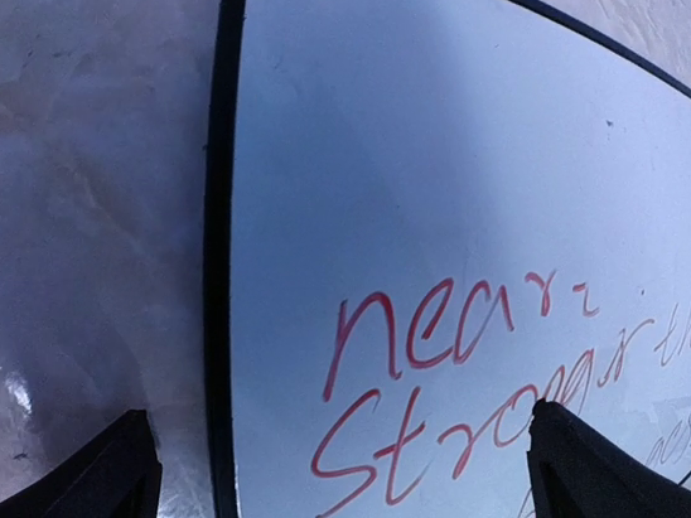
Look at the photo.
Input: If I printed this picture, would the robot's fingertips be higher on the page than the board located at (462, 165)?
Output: No.
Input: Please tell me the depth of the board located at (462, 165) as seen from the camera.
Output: It's about 13.0 cm away.
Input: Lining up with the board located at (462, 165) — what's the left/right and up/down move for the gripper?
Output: About 3.7 cm to the right and 4.4 cm up.
